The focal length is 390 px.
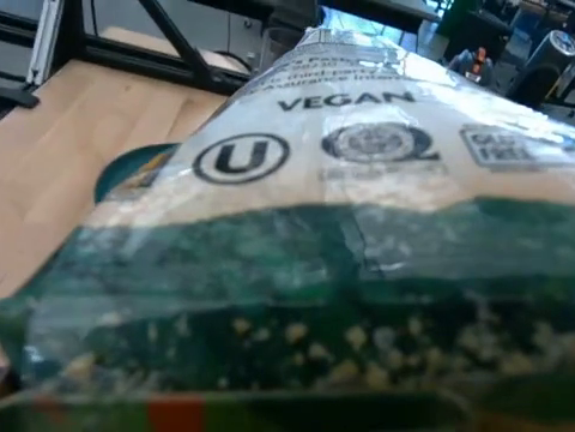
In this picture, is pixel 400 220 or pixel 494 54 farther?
pixel 494 54

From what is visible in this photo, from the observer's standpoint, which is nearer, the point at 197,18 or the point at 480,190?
the point at 480,190

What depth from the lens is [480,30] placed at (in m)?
3.604

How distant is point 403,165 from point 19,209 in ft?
1.460

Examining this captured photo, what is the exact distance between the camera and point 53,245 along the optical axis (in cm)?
38.0

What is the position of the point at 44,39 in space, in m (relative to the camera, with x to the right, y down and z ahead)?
(-0.357, -0.260, 0.579)

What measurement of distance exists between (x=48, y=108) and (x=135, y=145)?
0.135 metres

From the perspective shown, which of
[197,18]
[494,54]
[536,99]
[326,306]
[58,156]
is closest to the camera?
[326,306]

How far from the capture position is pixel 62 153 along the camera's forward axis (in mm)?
482

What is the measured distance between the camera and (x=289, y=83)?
0.099 meters

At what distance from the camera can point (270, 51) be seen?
671 mm

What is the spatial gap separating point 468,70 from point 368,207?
10.014ft

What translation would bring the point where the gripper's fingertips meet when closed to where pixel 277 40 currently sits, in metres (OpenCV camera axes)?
(-0.031, -0.315, 0.544)

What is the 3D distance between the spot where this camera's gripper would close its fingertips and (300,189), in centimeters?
5.0

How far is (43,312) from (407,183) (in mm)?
59

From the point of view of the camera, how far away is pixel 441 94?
0.088 meters

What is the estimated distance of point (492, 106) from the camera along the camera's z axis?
85 millimetres

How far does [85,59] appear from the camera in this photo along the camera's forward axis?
0.656 metres

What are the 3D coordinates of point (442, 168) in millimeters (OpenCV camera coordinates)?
(27, -8, 66)

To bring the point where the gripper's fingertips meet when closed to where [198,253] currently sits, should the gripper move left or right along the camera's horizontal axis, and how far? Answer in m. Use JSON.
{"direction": "left", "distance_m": 0.028}

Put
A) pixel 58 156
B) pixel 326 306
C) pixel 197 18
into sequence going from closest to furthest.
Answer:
pixel 326 306
pixel 58 156
pixel 197 18

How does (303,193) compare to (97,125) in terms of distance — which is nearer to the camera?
(303,193)

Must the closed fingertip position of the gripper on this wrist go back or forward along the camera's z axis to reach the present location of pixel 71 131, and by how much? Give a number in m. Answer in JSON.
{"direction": "forward", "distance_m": 0.407}

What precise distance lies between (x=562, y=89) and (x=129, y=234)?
518.7 centimetres

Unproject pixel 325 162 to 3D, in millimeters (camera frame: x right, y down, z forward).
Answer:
(7, -10, 71)

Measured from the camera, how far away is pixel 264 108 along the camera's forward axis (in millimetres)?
90

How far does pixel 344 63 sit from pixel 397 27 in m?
1.120
